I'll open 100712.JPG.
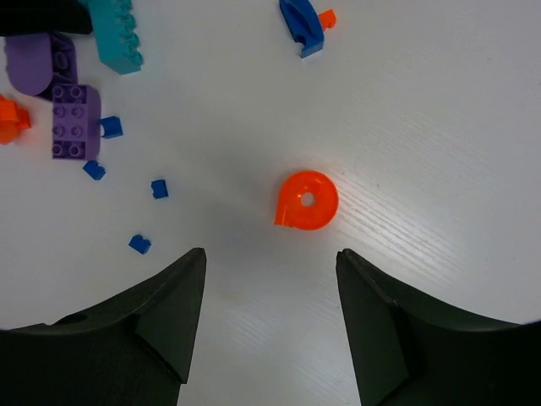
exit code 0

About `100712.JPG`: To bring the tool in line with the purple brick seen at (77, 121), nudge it left.
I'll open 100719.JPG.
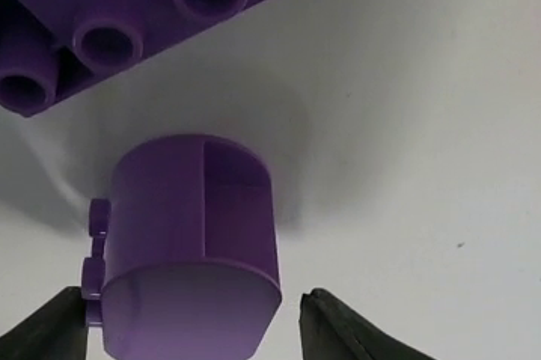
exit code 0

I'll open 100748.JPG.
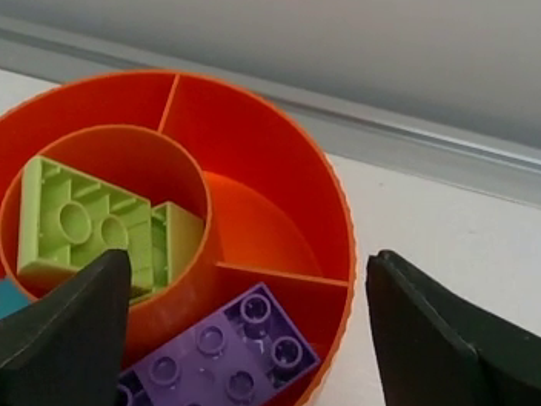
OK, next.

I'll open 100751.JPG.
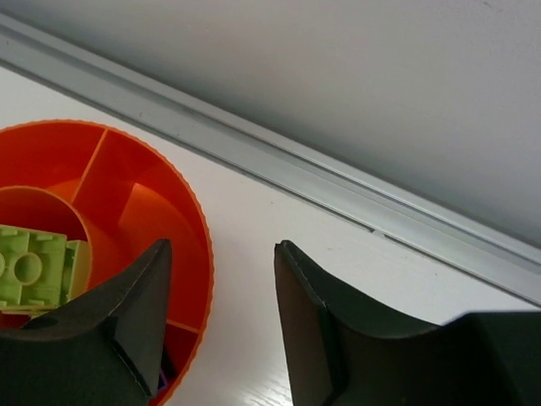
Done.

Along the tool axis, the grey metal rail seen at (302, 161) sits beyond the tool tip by 13.6 cm.
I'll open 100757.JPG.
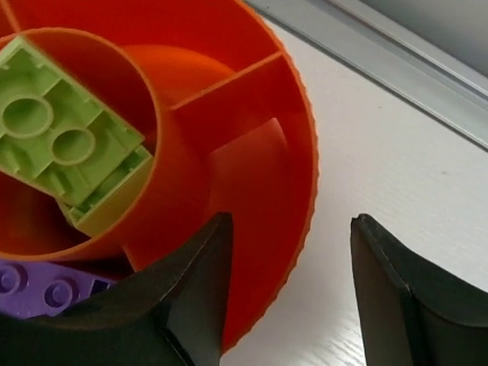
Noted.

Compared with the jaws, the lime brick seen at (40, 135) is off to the left.
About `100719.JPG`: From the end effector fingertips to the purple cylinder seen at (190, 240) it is 3.8 cm.
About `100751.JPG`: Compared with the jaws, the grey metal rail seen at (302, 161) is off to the right.
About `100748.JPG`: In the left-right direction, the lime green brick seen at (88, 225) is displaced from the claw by 4.8 cm left.
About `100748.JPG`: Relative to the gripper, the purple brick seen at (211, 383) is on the left.
